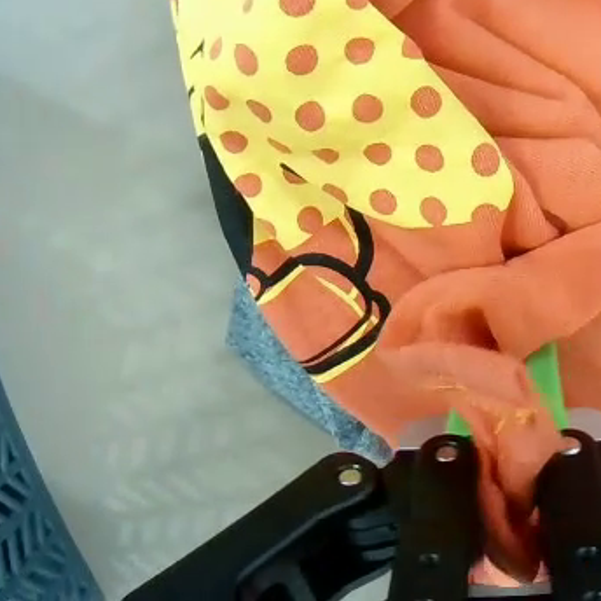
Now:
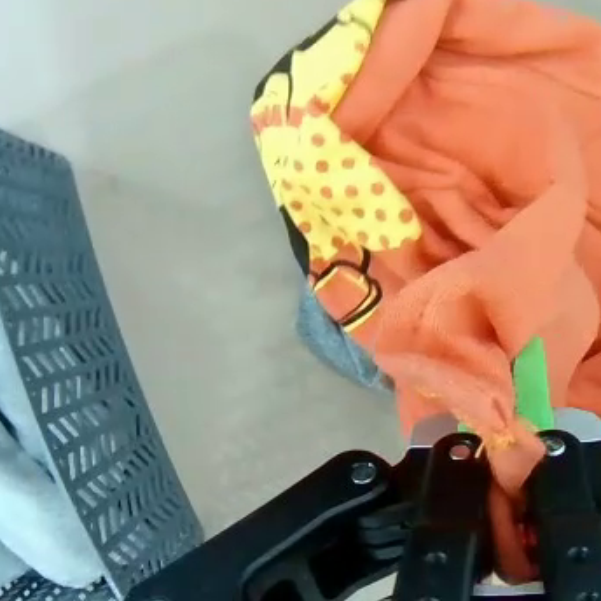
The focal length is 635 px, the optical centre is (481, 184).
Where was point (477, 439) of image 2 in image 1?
on the gripper
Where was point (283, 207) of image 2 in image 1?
[207, 140]
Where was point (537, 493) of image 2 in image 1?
on the gripper
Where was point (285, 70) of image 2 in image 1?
out of view
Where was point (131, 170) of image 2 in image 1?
out of view
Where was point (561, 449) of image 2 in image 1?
on the gripper
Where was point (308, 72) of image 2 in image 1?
out of view
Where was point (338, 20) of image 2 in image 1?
out of view
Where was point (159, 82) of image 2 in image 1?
out of view
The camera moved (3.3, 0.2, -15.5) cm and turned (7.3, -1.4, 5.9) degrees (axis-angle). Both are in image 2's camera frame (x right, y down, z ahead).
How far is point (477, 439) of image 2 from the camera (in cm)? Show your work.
Match in image 1: it moves with the camera, so can't triangulate
Depth by eye ≈ 11.2 cm
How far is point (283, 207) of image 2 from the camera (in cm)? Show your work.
Match in image 1: (207, 140)
Lens distortion: too large to triangulate
Depth by eye ≈ 31.1 cm
